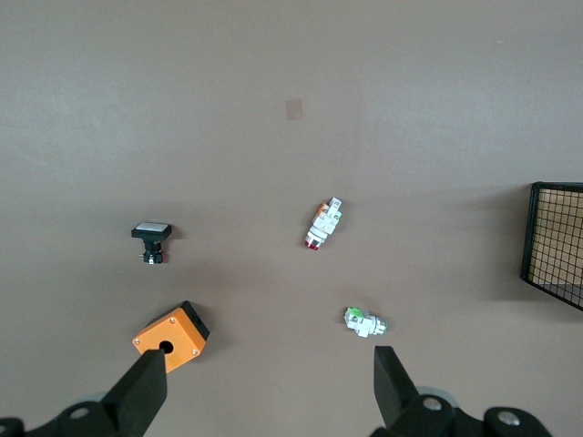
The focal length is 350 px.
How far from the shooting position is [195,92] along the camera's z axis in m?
0.515

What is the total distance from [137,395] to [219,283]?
0.451 metres

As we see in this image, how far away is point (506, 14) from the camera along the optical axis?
494 mm

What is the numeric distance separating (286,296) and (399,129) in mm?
311

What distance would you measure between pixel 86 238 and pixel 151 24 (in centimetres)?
33.7

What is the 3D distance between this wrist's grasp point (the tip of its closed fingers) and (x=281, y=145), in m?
0.404

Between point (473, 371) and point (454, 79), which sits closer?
point (454, 79)

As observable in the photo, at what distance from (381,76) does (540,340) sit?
0.501m

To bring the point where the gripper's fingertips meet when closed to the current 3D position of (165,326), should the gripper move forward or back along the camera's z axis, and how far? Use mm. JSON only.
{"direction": "forward", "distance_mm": 347}

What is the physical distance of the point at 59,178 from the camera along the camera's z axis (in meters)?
0.538

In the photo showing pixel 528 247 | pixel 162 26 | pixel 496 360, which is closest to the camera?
pixel 162 26

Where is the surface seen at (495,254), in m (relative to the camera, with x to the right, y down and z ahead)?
(0.317, 0.051, 0.555)

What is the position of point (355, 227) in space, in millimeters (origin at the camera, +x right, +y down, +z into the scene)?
(95, 7, 548)

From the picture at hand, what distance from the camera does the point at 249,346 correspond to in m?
0.585

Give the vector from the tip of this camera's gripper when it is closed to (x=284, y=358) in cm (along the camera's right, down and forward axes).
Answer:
(-0.6, 16.5, 42.4)

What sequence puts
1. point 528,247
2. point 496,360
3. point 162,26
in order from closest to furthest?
point 162,26, point 528,247, point 496,360

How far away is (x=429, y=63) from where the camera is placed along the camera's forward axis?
0.506 meters

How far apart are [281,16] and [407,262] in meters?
0.411

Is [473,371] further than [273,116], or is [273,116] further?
[473,371]

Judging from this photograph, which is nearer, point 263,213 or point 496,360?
point 263,213

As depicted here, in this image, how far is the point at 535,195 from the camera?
0.532 m

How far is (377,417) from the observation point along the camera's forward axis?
608 mm

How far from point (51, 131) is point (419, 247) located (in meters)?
0.589

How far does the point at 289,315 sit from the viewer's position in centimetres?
57.5

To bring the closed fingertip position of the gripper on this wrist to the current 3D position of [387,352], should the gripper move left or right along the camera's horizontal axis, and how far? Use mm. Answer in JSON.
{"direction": "right", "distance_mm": 47}

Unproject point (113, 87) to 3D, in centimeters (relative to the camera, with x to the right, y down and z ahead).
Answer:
(-26.6, -19.8, 51.4)

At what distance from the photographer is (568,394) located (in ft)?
1.959
